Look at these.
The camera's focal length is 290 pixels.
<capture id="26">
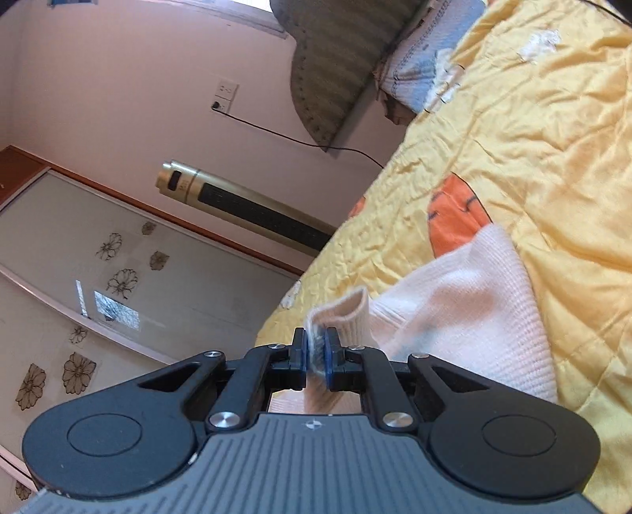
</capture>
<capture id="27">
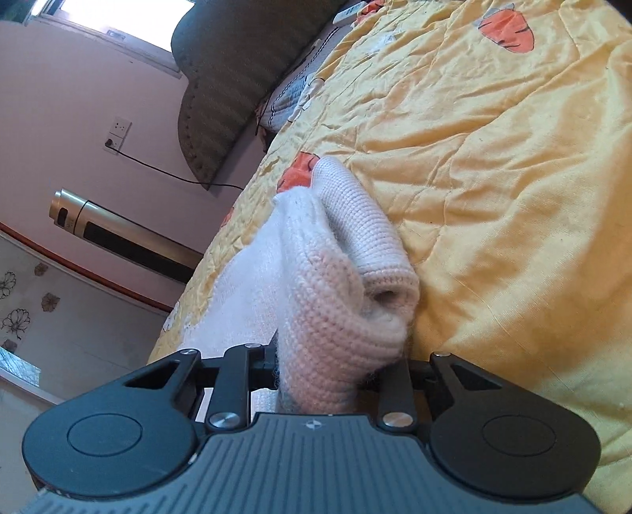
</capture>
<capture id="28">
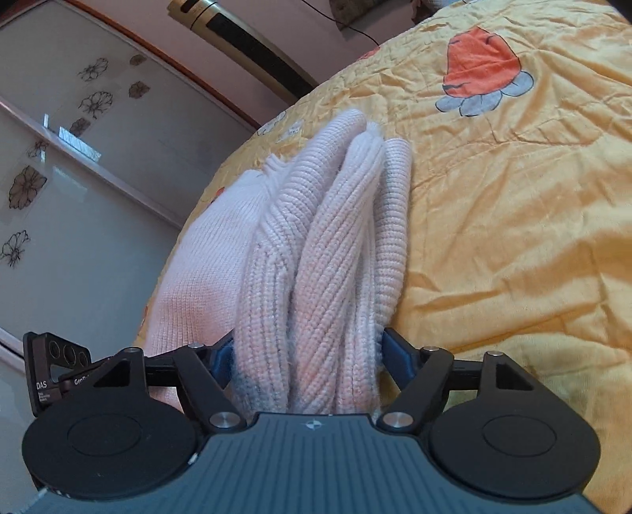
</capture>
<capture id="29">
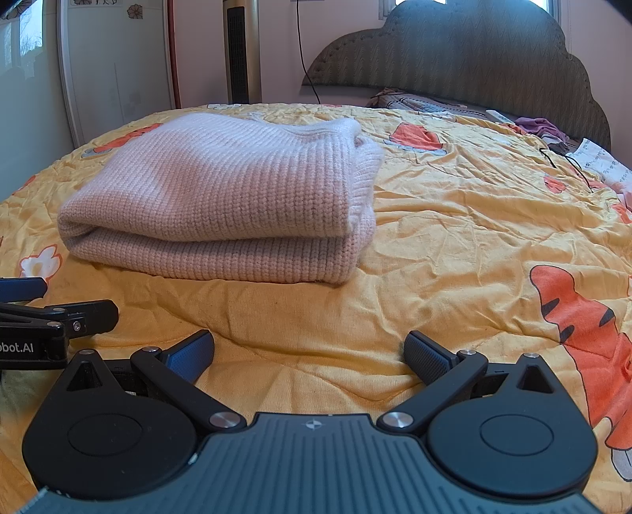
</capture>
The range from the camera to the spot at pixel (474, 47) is 998 mm.
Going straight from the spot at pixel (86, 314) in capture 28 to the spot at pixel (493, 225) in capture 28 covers 1057 mm.
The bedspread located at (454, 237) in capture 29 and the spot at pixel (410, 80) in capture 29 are 1372 mm apart.
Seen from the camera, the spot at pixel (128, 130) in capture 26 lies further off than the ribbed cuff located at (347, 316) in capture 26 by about 1044 mm.
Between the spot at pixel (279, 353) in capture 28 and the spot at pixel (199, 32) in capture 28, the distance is 1023 mm.
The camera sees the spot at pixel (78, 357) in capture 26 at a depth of 833 mm.
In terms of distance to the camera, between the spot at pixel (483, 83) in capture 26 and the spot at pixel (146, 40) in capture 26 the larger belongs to the spot at pixel (146, 40) in capture 26.
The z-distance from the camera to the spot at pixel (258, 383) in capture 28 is 103 mm.
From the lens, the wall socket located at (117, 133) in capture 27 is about 1005 mm away.
